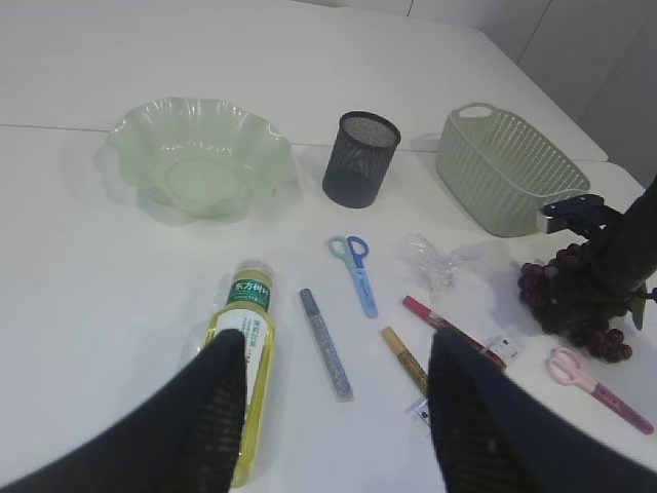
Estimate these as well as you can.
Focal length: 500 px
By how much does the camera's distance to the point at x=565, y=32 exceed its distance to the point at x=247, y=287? Depth-wise, the point at x=565, y=32 exceeds the point at x=247, y=287 by 94.8 centimeters.
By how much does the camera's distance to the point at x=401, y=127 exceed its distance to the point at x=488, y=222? Depth-wise, the point at x=401, y=127 exceeds the point at x=488, y=222 by 17.0 centimeters.
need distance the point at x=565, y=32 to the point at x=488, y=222 The point at x=565, y=32 and the point at x=488, y=222 sit about 100.1 centimeters from each other.
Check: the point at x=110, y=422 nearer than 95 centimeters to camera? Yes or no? yes
